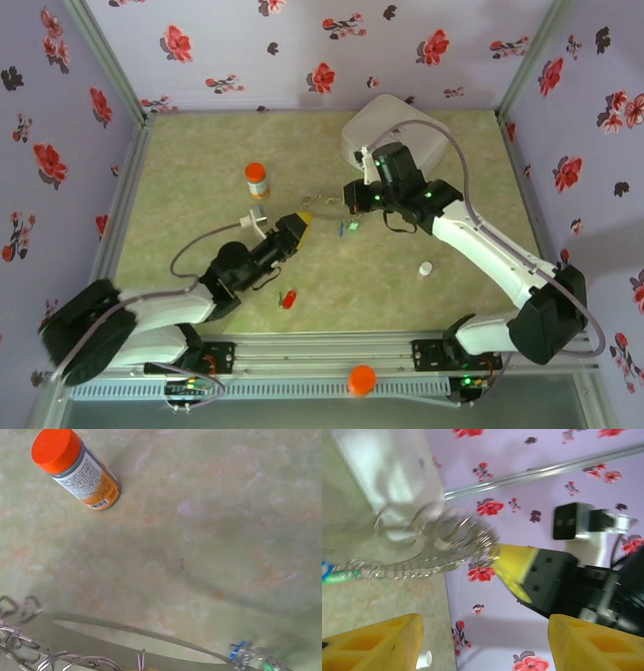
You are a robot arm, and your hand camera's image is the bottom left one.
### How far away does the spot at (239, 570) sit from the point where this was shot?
I'd say 12.0 in.

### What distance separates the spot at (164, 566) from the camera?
Somewhere near 13.2 in.

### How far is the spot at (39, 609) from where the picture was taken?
About 14.8 in.

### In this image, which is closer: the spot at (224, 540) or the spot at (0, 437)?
The spot at (224, 540), it seems.

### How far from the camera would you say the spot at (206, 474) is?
Estimated at 14.0 in.

